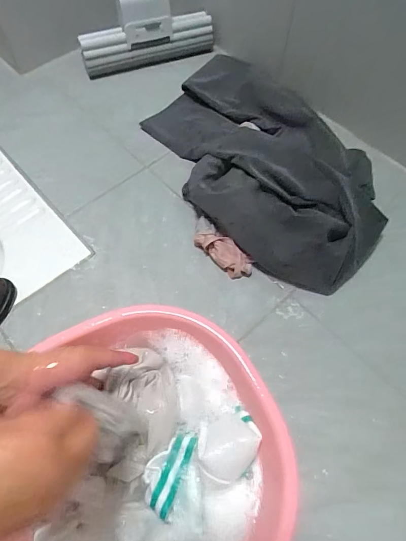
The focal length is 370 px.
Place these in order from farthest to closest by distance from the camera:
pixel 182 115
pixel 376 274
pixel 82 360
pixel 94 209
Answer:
pixel 182 115 → pixel 94 209 → pixel 376 274 → pixel 82 360

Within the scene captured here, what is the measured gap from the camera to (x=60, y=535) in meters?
0.430

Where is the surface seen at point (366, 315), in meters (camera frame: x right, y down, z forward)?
(0.275, 0.076, 0.623)

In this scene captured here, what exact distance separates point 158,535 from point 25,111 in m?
0.914

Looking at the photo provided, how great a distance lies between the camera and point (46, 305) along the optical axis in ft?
2.063

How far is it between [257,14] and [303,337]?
0.652m

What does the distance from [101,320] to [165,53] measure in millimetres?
782

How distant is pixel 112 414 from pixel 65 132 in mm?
681

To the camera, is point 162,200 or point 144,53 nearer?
point 162,200

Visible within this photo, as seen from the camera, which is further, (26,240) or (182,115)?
(182,115)

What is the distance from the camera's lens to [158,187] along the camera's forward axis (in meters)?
0.771

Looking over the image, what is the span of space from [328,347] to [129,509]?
363 millimetres

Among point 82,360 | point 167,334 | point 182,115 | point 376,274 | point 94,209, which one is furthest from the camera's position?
point 182,115

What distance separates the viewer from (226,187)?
0.670m

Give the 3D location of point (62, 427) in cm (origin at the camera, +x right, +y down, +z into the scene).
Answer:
(-11.5, 12.8, 30.2)

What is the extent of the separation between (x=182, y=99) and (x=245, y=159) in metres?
0.314

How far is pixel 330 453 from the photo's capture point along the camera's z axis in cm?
51.8

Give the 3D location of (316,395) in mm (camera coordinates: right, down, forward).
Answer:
(172, 188, 557)

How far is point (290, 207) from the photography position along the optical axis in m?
0.678

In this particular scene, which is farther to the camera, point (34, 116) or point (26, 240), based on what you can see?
point (34, 116)

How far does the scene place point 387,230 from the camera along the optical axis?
70.3cm

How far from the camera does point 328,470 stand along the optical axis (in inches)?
19.92

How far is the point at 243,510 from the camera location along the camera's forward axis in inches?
16.40
